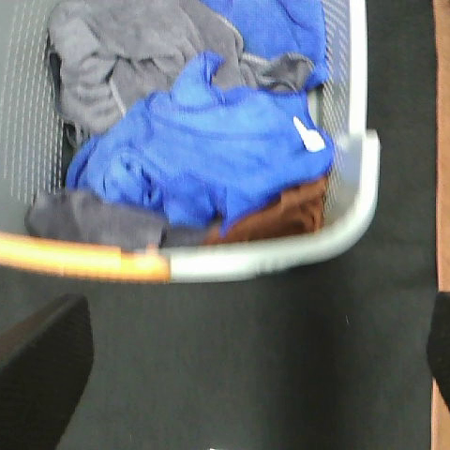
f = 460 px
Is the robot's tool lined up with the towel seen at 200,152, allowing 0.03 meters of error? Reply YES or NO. NO.
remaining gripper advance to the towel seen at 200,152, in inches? 10.5 inches in the pointing direction.
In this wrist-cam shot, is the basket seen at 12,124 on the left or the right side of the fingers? It's left for the basket seen at 12,124.
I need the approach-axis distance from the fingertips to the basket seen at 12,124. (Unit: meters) 0.267 meters.
